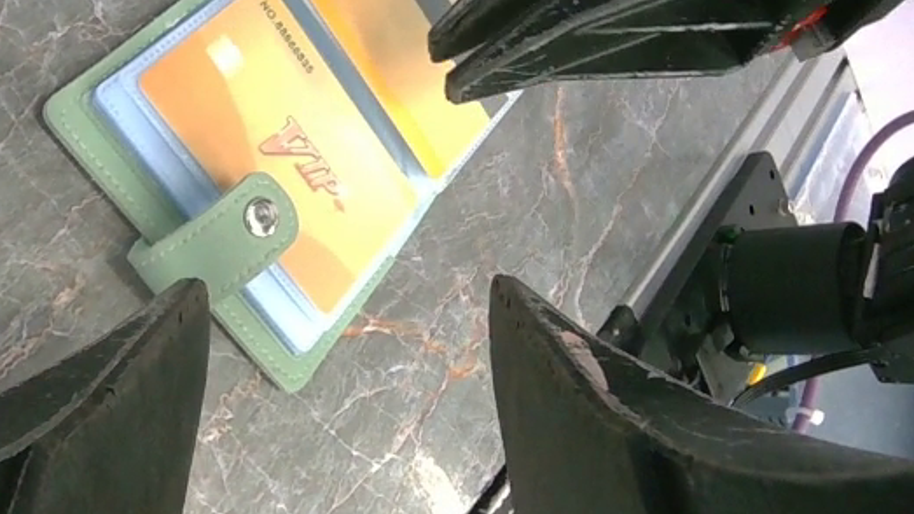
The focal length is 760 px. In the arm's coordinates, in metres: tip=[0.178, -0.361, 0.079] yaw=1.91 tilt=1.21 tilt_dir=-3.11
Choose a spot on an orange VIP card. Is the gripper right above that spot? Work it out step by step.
Orange VIP card: pixel (243, 90)
Where the gripper would land: (184, 317)
Gap right in the image ≈ 0.008 m
Gap up in the image ≈ 0.063 m
Image right, in the arm's axes = (cos(yaw), sin(yaw)) = (cos(1.91), sin(1.91)) = (-0.333, 0.943)
Image up, in the arm's axes = (-sin(yaw), cos(yaw)) = (-0.943, -0.333)
Move = gap right × image right + gap up × image up = 0.008 × (-0.333, 0.943) + 0.063 × (-0.943, -0.333) = (-0.062, -0.013) m
New position = tip + move = (0.178, -0.361) + (-0.062, -0.013) = (0.116, -0.374) m
Length of the move = √((-0.062)² + (-0.013)²) = 0.063 m
Lined up (within 0.02 m)? 0.063 ≥ 0.02, so no
